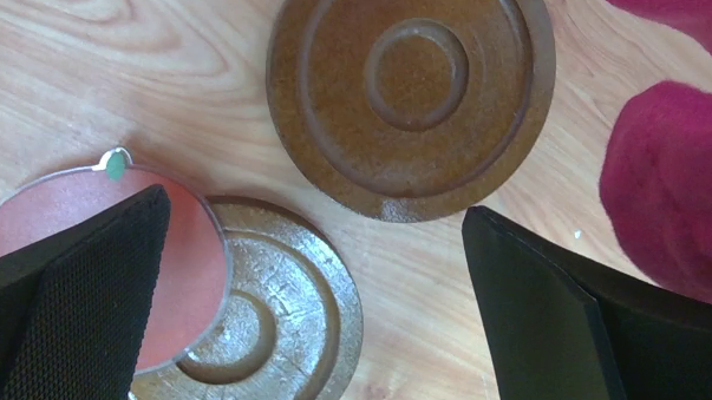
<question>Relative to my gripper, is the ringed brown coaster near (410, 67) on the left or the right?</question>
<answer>Right.</answer>
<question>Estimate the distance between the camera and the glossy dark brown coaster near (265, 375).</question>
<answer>8 in.</answer>
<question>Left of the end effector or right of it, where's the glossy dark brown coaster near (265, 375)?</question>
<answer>Left.</answer>
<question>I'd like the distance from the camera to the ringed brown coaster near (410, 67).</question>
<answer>7 in.</answer>
